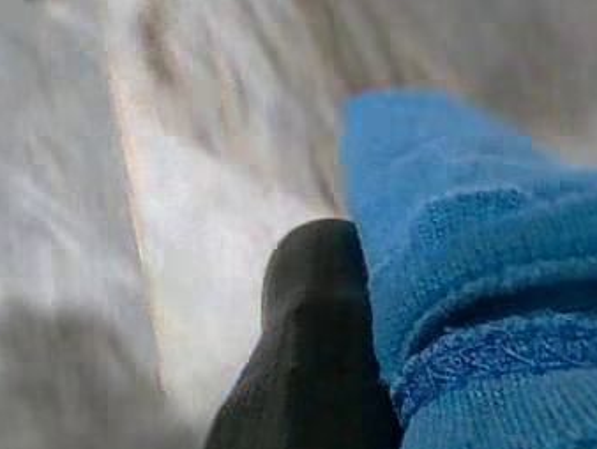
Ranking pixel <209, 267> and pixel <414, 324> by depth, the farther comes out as pixel <209, 267>.
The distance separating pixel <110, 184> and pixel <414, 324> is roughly 71.3 cm.
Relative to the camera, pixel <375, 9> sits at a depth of 81.2 cm.
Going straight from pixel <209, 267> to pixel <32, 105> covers 26.6 cm.
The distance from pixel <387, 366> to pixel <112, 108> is 75.1 cm.
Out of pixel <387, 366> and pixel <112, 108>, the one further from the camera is pixel <112, 108>.
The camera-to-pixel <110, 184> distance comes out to 74.4 cm.
